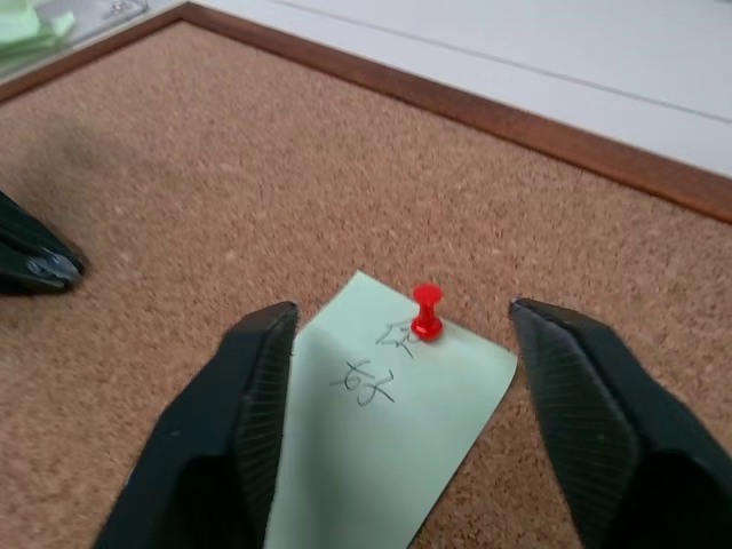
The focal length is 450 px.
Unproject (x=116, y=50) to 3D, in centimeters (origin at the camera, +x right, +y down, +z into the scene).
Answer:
(-13.8, -12.7, 25.1)

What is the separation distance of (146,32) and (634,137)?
0.868ft

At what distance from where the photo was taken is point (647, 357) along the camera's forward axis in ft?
0.345

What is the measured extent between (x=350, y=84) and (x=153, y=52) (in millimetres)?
125

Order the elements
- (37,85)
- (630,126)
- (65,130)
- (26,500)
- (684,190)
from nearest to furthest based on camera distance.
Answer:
(26,500)
(684,190)
(630,126)
(65,130)
(37,85)

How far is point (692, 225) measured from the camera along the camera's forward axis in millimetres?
128

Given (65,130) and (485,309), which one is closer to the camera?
(485,309)

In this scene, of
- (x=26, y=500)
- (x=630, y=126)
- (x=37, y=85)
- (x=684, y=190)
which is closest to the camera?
(x=26, y=500)

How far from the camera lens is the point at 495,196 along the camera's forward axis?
14.4 centimetres

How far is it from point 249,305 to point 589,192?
111 mm

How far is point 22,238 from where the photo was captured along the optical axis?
13.3 cm

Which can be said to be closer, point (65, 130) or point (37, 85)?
point (65, 130)

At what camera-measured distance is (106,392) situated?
115 millimetres

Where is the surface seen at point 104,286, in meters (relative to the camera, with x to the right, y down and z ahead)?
(-0.079, 0.003, 0.138)

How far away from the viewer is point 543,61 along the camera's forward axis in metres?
0.214

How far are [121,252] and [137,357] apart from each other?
44mm

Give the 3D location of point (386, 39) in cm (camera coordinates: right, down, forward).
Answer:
(1.4, -13.1, 24.7)

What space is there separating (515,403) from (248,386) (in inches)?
2.45

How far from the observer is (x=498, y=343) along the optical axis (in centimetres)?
11.2

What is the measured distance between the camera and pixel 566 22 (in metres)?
0.238

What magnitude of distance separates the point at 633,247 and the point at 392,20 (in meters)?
0.206

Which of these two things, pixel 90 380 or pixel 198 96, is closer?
pixel 90 380

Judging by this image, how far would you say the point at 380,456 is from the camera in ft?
0.320
